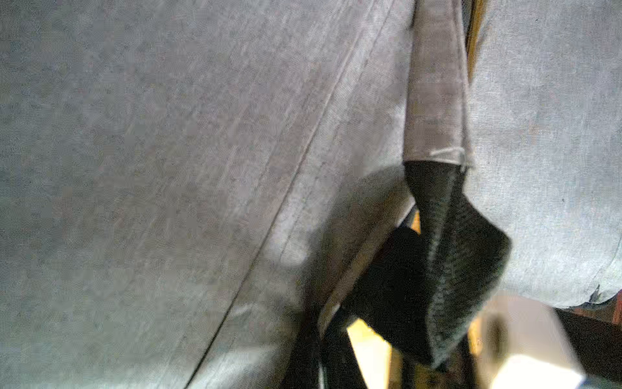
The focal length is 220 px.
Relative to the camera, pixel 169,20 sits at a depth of 6.8 centimeters.
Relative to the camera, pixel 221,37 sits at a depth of 7.1 centimeters.
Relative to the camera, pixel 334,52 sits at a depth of 7.9 centimeters.
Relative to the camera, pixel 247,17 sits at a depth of 7.3 centimeters.
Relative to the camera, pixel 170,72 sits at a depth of 6.9 centimeters.
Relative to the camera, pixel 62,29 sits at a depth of 6.1 centimeters.
